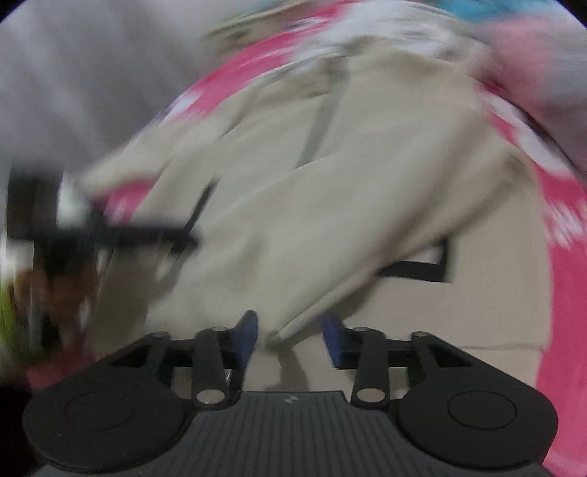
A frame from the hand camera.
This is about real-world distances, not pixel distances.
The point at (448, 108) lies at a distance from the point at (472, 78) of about 0.10 m.
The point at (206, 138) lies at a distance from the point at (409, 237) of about 0.33 m.
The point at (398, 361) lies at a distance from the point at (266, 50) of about 0.82 m.
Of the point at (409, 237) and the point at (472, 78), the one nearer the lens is the point at (409, 237).
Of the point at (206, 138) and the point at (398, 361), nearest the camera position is the point at (398, 361).
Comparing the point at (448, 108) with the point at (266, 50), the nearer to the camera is the point at (448, 108).
